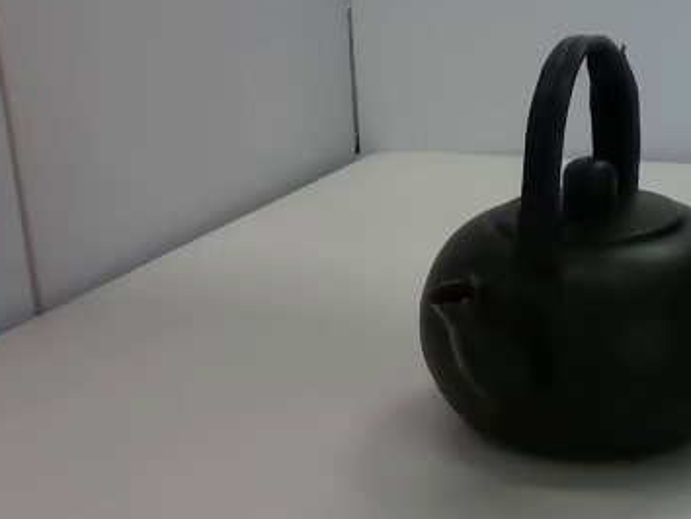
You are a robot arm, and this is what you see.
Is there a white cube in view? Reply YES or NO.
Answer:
NO
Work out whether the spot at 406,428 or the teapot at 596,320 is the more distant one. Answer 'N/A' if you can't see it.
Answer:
the spot at 406,428
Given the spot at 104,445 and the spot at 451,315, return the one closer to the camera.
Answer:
the spot at 451,315
